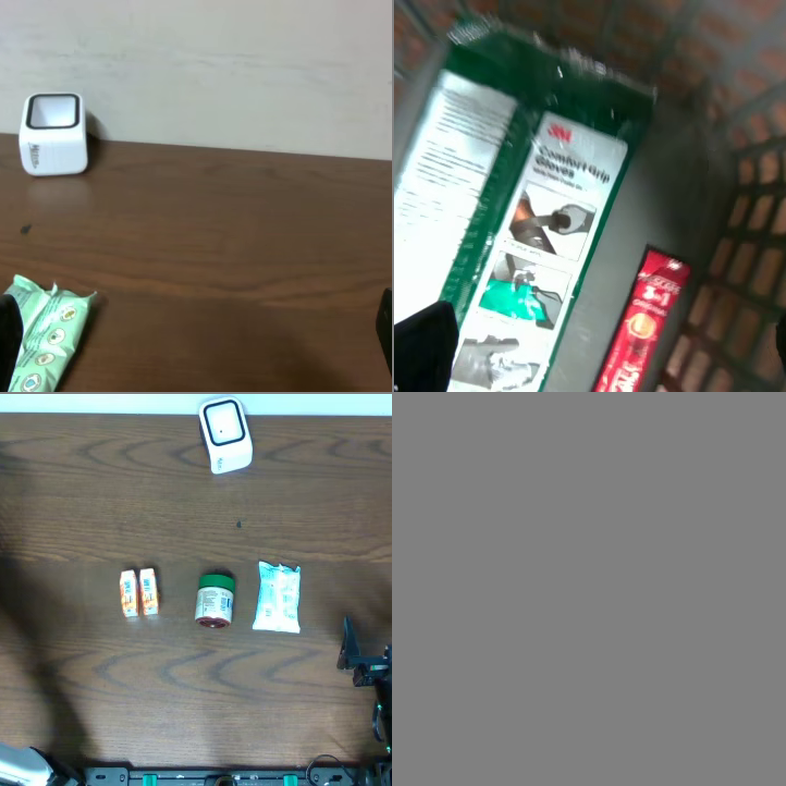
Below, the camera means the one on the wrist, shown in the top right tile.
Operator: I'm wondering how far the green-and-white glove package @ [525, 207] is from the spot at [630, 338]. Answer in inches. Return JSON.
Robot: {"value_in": 5}
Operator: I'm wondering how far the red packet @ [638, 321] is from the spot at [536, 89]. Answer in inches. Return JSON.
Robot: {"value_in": 7}
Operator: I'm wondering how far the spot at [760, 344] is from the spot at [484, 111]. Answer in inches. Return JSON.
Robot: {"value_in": 8}
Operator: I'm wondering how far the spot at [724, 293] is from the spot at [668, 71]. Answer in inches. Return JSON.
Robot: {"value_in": 6}
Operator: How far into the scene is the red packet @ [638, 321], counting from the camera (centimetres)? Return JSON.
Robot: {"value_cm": 25}
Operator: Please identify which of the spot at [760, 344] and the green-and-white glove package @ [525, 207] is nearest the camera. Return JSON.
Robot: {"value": "spot at [760, 344]"}
